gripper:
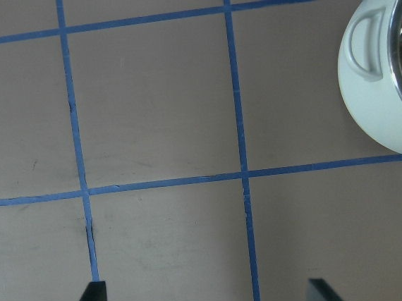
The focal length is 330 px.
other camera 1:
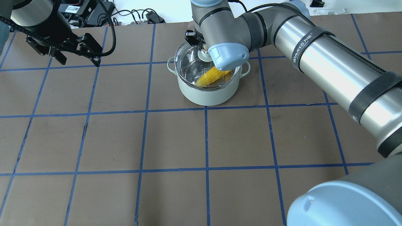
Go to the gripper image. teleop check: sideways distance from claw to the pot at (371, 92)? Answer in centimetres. 20.8 right
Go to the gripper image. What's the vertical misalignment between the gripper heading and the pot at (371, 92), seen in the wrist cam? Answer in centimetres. 12.4 up
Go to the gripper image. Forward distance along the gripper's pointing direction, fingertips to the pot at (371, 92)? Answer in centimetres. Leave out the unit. 22.5
